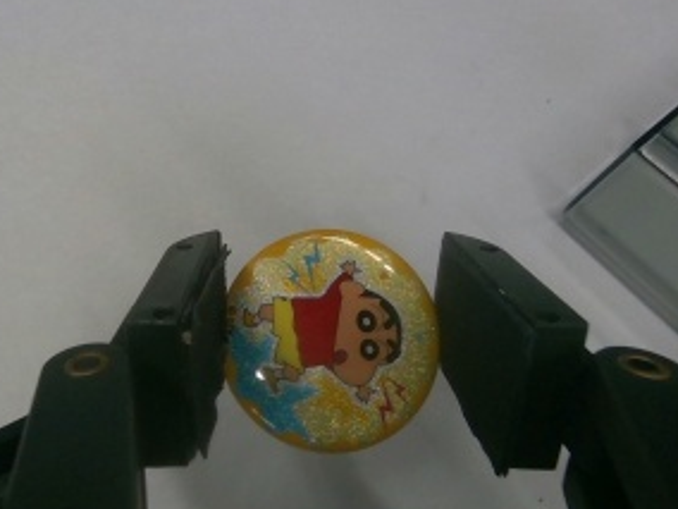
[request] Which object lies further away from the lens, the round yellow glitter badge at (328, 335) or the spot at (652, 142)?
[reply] the spot at (652, 142)
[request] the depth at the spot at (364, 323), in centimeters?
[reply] 8.9 cm
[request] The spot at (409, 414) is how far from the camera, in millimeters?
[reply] 87 mm
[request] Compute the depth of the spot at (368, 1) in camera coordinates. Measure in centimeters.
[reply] 23.0 cm
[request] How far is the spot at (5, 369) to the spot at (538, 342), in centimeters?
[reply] 13.6 cm
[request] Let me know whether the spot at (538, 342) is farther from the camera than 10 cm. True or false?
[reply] false
